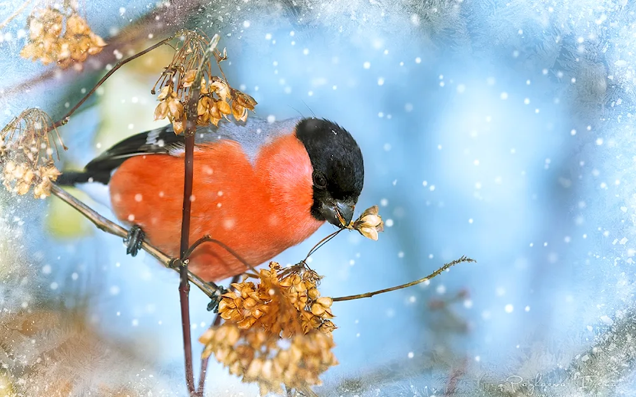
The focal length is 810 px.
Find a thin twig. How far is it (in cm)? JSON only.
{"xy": [123, 233], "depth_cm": 36.0}
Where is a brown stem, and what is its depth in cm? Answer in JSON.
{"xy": [184, 267], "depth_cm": 36.4}
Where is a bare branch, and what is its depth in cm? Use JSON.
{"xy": [407, 284], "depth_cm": 37.4}
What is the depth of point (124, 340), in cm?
36.4
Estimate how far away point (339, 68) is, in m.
0.371
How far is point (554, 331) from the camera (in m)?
0.389
